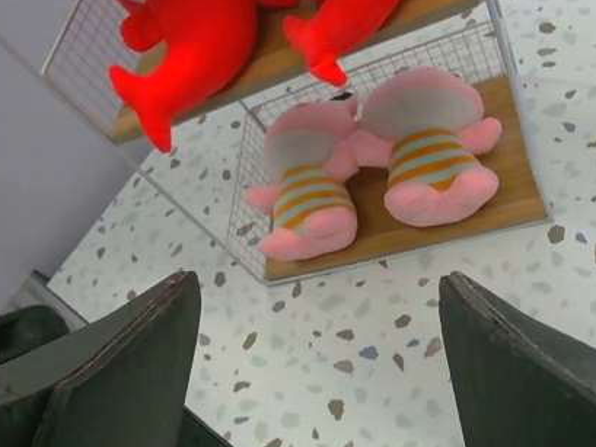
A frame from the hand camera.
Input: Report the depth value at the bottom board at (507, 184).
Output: It's about 0.529 metres away.
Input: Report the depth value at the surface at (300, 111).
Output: It's about 0.596 metres away.
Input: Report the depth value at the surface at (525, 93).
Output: It's about 0.592 metres away.
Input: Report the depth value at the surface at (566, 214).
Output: It's about 0.499 metres away.
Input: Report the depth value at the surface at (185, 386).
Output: It's about 0.138 metres away.
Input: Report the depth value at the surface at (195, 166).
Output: It's about 0.809 metres away.
